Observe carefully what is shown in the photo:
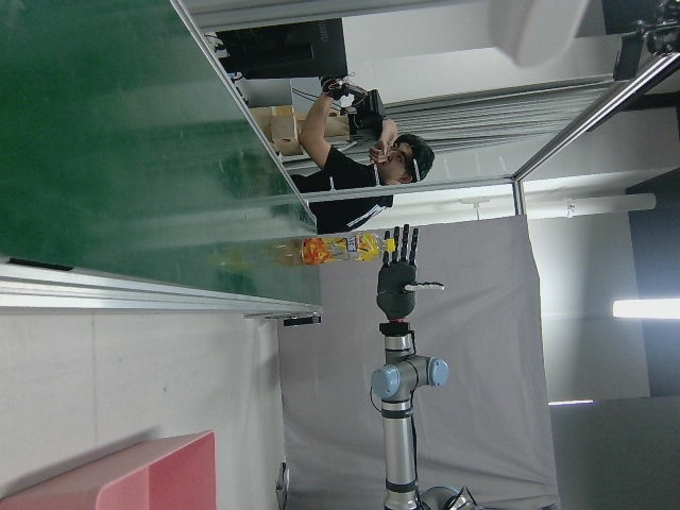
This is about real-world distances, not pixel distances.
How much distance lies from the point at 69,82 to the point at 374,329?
155.0 cm

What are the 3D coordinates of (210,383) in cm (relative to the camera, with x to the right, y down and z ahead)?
(-27.8, 27.3, 104.3)

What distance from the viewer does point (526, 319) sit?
1.727 meters

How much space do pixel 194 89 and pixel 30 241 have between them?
305mm

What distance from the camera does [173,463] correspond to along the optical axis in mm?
750

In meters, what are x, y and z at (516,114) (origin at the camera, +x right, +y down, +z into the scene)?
(1.013, -0.813, 2.840)

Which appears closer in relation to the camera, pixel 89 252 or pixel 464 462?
pixel 89 252

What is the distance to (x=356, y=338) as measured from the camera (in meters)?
1.750

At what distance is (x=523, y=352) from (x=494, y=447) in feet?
1.128

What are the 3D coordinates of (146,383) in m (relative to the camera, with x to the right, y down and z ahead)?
(-0.303, 0.199, 0.759)

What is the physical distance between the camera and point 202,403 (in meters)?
0.984

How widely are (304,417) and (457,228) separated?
86.8 cm

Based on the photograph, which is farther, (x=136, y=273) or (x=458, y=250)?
(x=458, y=250)

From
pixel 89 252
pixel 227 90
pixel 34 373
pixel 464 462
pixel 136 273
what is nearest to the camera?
pixel 89 252

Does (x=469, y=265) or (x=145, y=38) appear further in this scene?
(x=469, y=265)

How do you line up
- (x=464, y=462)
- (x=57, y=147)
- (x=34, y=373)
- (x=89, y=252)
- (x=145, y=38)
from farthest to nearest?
1. (x=464, y=462)
2. (x=34, y=373)
3. (x=145, y=38)
4. (x=89, y=252)
5. (x=57, y=147)

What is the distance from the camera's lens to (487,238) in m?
1.760

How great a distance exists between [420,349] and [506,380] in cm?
31.5

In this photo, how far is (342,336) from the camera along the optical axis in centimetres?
175.5

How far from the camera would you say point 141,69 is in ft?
1.182

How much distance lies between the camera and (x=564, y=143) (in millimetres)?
1298

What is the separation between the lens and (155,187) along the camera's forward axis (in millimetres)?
366

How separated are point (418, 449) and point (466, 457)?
0.554 ft
